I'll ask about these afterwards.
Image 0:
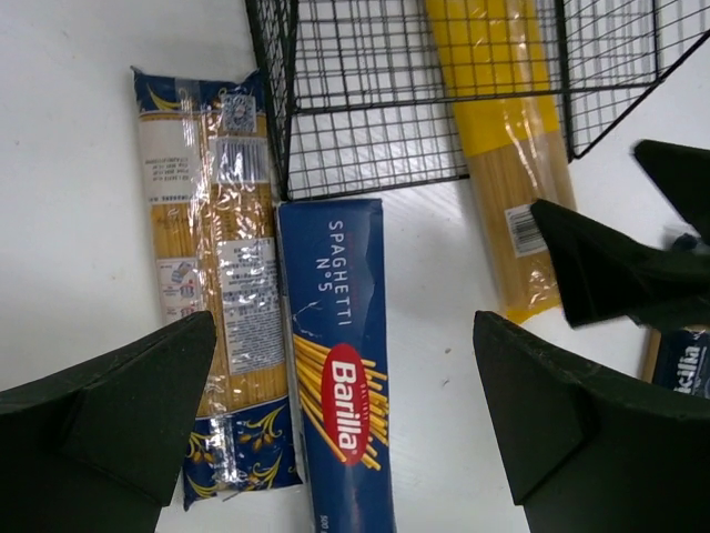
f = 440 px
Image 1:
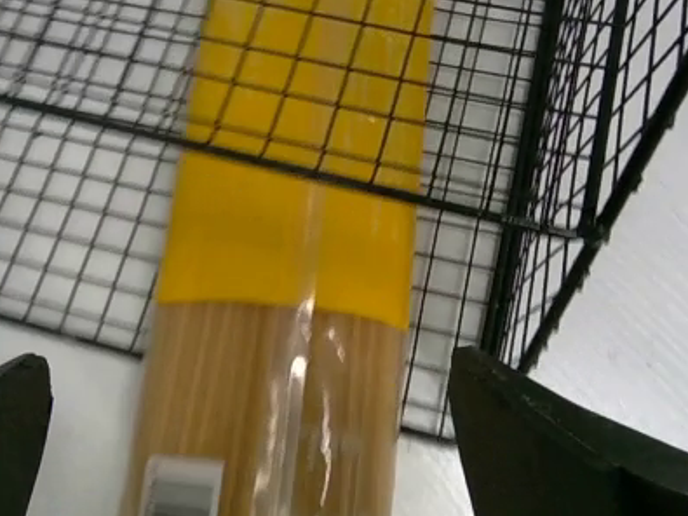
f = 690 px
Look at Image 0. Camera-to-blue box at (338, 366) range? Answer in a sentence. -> The camera is separated from the blue box at (338, 366) by 0.29 m.
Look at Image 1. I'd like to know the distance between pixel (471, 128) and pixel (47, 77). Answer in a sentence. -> From pixel (471, 128) to pixel (47, 77) it is 0.16 m.
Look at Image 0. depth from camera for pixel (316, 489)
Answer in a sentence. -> From the lens, pixel (316, 489) is about 0.30 m away.
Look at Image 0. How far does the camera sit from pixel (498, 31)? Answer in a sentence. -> Seen from the camera, pixel (498, 31) lies at a depth of 0.31 m.
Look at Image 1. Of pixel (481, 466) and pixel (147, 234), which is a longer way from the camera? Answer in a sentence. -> Between pixel (481, 466) and pixel (147, 234), the greater distance from the camera belongs to pixel (147, 234).
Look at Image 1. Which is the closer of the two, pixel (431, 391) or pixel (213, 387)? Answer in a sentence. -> Checking pixel (431, 391) against pixel (213, 387), the one with less depth is pixel (213, 387).
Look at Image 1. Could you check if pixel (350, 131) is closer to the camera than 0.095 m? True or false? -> false
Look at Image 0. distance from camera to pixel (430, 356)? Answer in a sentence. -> The camera depth at pixel (430, 356) is 0.35 m.
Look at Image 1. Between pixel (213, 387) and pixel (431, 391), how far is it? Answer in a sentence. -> Going straight from pixel (431, 391) to pixel (213, 387) covers 0.07 m.
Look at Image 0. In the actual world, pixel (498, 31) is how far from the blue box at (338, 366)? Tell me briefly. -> Straight-line distance, pixel (498, 31) to the blue box at (338, 366): 0.26 m.
